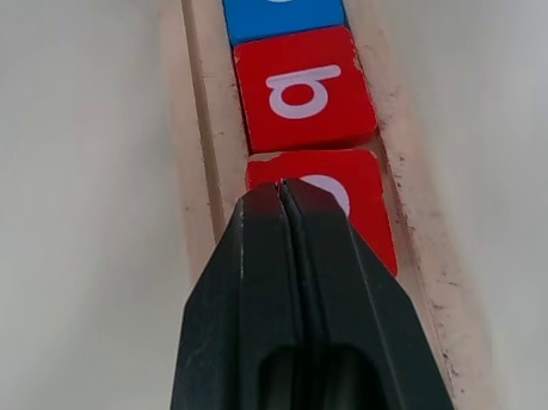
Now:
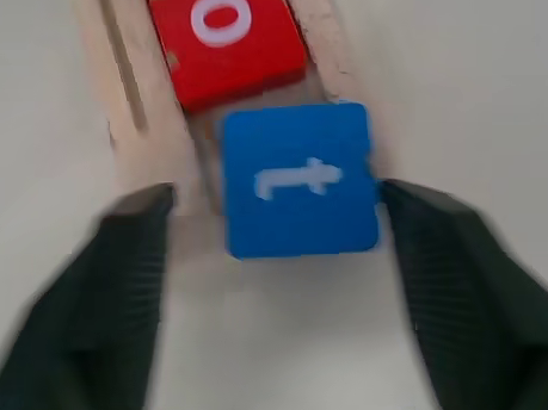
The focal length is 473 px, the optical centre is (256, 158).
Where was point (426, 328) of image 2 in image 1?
on the gripper
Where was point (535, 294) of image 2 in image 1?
on the gripper
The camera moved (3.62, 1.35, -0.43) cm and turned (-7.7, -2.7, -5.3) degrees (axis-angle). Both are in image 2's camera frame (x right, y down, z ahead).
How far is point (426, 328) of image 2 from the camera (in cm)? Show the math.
In image 1: it moves with the camera, so can't triangulate
Estimated depth ≈ 8.4 cm
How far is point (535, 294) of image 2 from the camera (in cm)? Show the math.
In image 1: it moves with the camera, so can't triangulate
Estimated depth ≈ 6.6 cm
